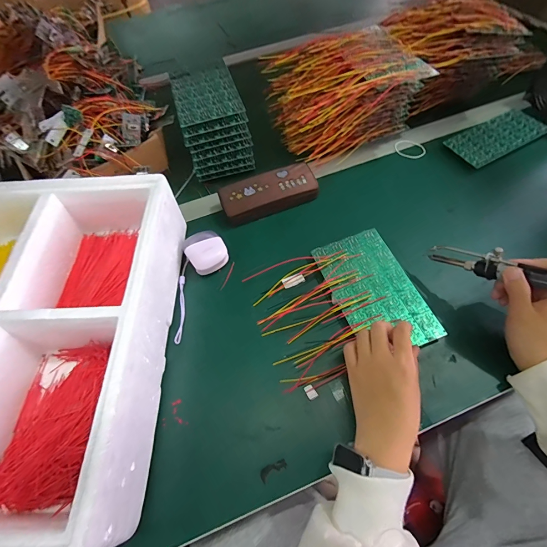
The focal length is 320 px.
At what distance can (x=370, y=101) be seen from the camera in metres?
0.48

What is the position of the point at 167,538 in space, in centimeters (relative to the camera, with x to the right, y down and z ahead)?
(-10.8, 26.8, 32.0)

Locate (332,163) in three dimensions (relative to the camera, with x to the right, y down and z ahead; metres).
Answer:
(0.106, -0.196, 0.566)

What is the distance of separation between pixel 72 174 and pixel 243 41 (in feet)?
2.38

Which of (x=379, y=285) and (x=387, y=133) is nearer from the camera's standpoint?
(x=379, y=285)

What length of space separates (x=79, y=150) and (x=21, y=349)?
281 mm

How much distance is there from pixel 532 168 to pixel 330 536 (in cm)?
61.1

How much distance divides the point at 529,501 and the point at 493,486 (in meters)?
0.04

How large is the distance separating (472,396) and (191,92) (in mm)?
596

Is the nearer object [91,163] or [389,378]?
[389,378]

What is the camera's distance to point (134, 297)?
32.7cm

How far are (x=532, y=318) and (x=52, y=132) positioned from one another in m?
0.67

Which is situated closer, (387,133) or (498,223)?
(498,223)

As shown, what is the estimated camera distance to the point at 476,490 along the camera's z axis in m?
0.42

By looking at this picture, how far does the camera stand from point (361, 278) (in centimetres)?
42.8

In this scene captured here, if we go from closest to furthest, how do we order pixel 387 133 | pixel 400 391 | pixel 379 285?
1. pixel 400 391
2. pixel 379 285
3. pixel 387 133

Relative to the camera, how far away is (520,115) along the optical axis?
569 mm

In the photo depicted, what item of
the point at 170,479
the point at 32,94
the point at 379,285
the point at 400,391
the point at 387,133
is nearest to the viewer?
the point at 400,391

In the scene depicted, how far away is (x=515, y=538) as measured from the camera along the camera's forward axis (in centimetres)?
37.0

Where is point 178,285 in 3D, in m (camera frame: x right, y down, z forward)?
(-0.134, 0.017, 0.449)

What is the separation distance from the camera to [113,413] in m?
0.27

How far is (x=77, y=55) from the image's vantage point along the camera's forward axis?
18.87 inches

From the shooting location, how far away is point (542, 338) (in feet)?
1.07
